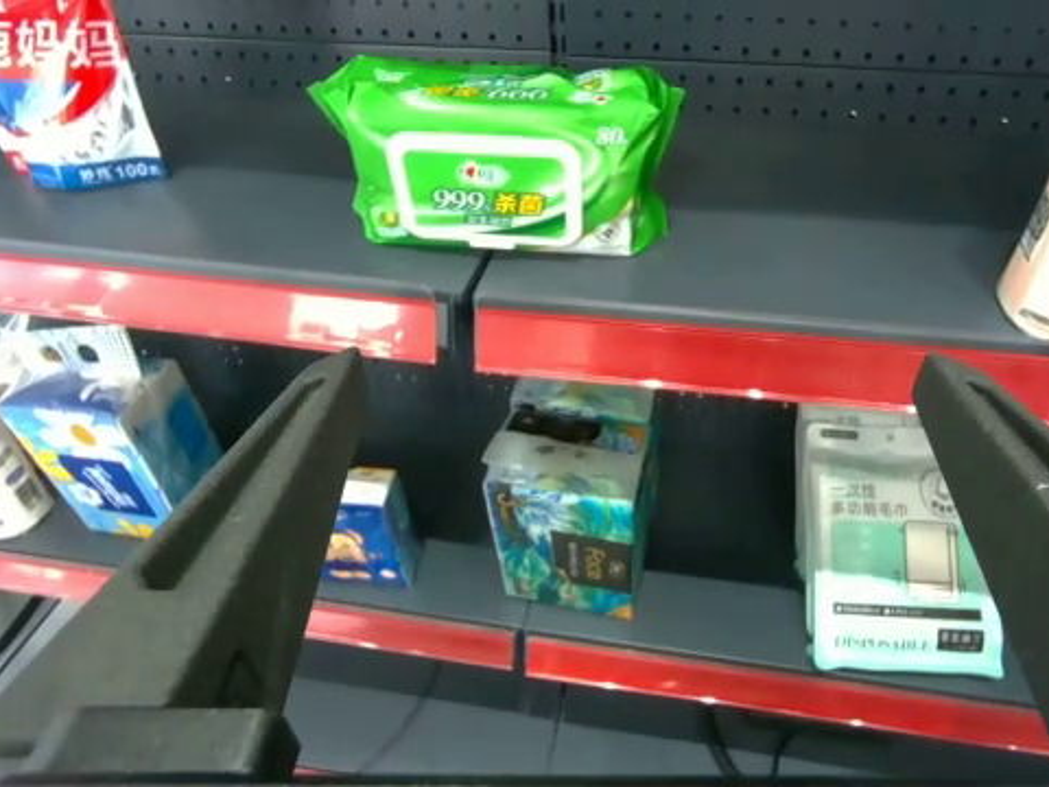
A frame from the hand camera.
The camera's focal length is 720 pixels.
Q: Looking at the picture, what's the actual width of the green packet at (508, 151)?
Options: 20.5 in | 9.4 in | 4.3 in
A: 4.3 in
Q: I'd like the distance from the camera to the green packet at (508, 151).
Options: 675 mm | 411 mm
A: 411 mm
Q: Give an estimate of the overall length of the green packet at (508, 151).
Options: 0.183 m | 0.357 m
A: 0.183 m
